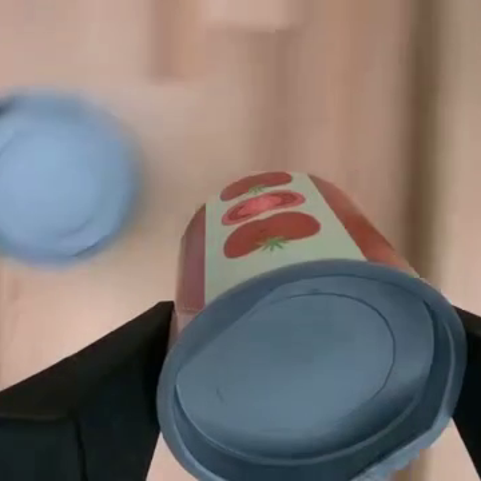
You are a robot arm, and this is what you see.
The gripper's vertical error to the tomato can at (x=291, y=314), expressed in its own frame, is 15 millimeters up.
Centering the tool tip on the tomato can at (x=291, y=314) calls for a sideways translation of 6 millimeters left.
